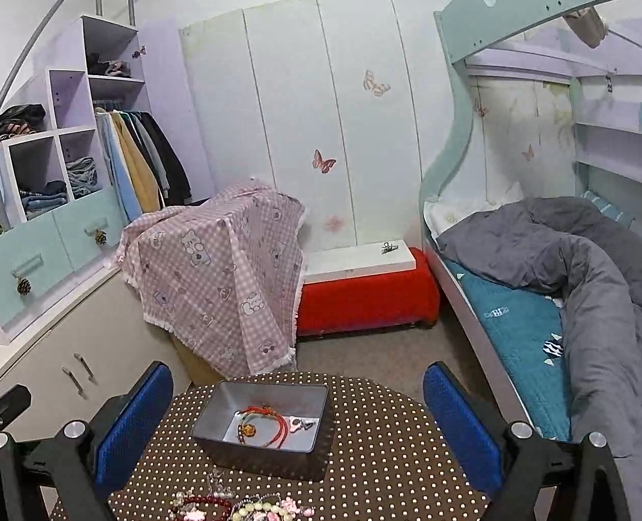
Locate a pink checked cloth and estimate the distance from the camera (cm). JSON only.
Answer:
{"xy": [221, 276], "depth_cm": 104.2}

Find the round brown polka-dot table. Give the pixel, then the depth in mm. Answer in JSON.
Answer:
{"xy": [399, 505], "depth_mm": 236}

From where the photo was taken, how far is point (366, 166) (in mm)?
1604

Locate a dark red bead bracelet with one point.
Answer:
(199, 510)

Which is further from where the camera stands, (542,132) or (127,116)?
(542,132)

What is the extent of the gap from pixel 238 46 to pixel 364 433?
1763 mm

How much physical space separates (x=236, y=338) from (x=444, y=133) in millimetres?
1434

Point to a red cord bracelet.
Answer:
(268,422)

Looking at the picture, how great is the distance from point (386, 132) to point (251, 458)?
5.192 ft

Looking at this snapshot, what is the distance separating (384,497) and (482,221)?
1.380 metres

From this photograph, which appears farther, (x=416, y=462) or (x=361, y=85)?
(x=361, y=85)

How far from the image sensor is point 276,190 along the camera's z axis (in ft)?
5.004

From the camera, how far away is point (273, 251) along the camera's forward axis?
134.6 centimetres

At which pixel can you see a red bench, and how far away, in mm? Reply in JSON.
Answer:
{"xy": [363, 297], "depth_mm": 1500}

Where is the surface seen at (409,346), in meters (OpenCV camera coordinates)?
(0.449, 0.420, 1.483)

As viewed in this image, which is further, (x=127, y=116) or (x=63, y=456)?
(x=127, y=116)

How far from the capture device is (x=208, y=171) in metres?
1.567

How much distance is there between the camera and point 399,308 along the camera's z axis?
1.516 metres

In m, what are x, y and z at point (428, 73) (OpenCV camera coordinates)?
(0.583, -0.985, 1.375)

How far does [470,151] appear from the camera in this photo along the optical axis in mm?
1515

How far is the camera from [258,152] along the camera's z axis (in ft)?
5.229

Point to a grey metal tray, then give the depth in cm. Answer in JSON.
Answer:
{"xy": [262, 460], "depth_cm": 27.6}

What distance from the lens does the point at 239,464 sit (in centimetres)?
29.2
